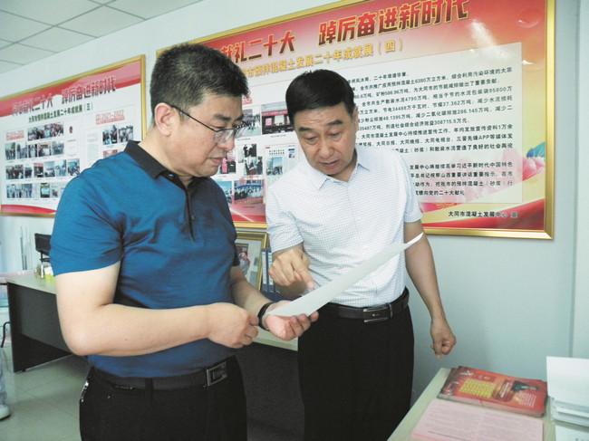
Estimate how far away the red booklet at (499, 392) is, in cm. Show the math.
Opposite edges: (445, 379), (546, 400)
Physical size ≈ 25.5 cm
Size in pixels = √((546 - 445)² + (400 - 379)²) = 103 px
Focal length ≈ 440 px
Depth = focal length × physical size / size in pixels = 440 × 25.5 / 103 = 108.9 cm
